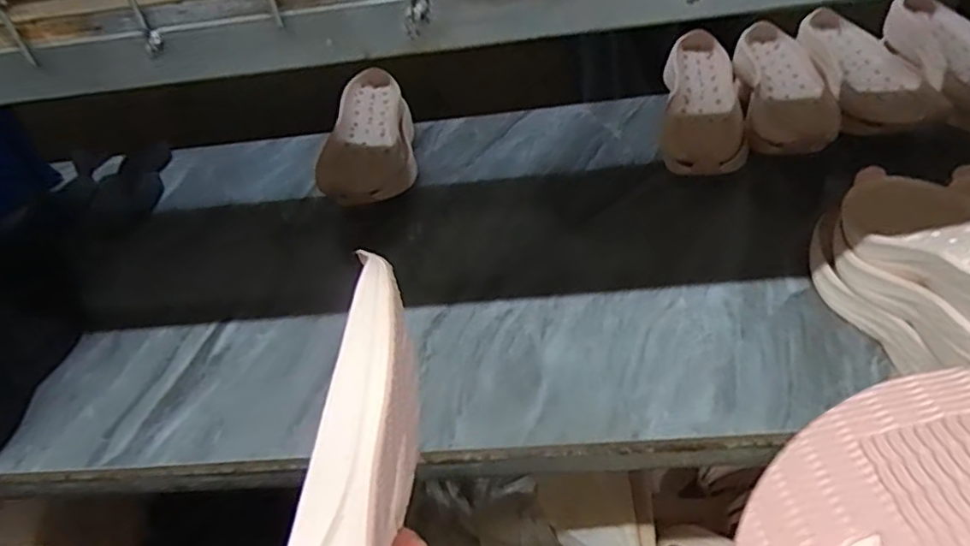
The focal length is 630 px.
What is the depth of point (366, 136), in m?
0.870
